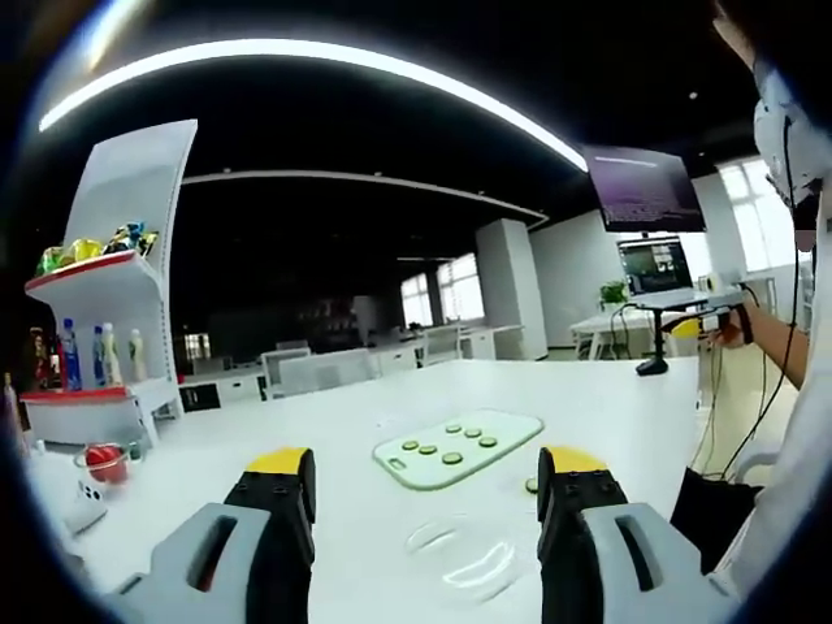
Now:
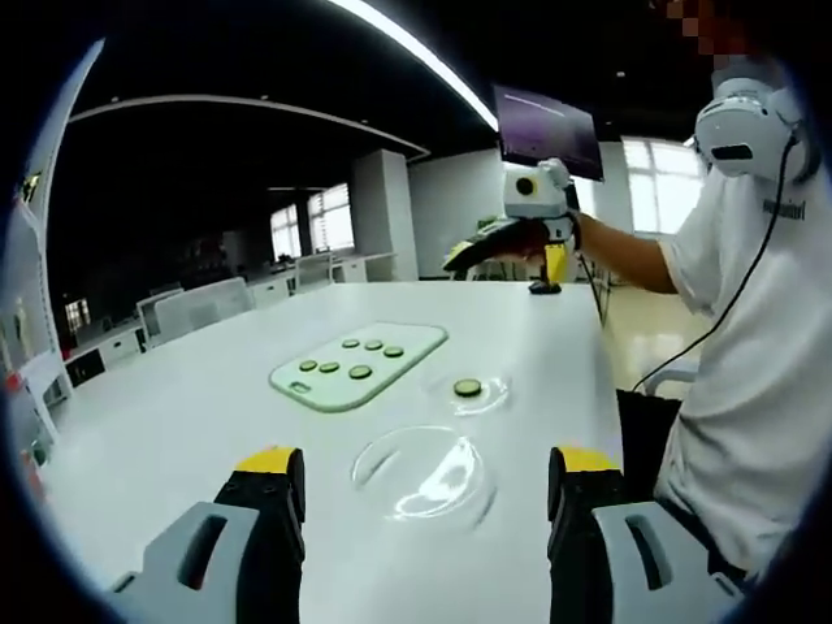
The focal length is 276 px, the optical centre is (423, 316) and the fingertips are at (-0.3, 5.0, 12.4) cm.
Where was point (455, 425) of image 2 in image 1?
[512, 520]
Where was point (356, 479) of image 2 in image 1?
[411, 544]
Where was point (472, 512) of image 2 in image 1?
[489, 591]
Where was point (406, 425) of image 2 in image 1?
[472, 512]
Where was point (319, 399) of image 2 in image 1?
[409, 477]
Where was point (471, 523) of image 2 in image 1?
[483, 599]
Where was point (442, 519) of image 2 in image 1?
[465, 591]
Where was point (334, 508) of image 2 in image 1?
[386, 563]
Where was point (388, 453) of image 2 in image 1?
[446, 531]
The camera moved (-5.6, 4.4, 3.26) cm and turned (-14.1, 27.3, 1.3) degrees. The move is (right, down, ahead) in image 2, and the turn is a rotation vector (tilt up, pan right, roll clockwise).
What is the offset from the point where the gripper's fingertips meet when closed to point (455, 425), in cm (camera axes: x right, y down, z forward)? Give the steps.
Match in image 1: (512, 520)
Lens distortion: too large to triangulate
Depth by eye ≈ 25.2 cm
Right of the camera ≈ 3.1 cm
Down from the camera ≈ 10.6 cm
Offset = (right, down, depth) − fingertips = (3.1, 10.6, 25.2) − (-0.3, 5.0, 12.4) = (3.4, 5.6, 12.8) cm
If I closed now, would that point be between the fingertips? no
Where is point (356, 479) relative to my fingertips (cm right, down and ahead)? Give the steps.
Match in image 1: (411, 544)
Lens distortion: too large to triangulate
Depth by eye ≈ 19.2 cm
Right of the camera ≈ -5.5 cm
Down from the camera ≈ 13.3 cm
Offset = (right, down, depth) − fingertips = (-5.5, 13.3, 19.2) − (-0.3, 5.0, 12.4) = (-5.2, 8.3, 6.8) cm
If I closed now, would that point be between the fingertips? no
